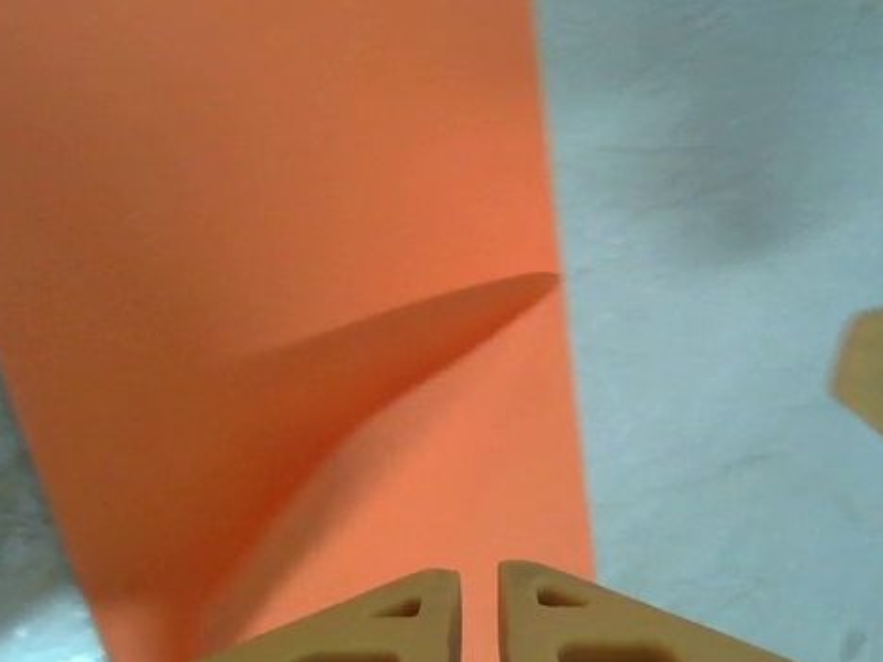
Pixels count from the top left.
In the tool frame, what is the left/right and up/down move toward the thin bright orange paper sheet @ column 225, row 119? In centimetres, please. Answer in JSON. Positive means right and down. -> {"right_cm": -3.5, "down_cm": -5.3}
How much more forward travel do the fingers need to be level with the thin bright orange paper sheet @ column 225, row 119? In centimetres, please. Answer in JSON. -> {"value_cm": 3.5}
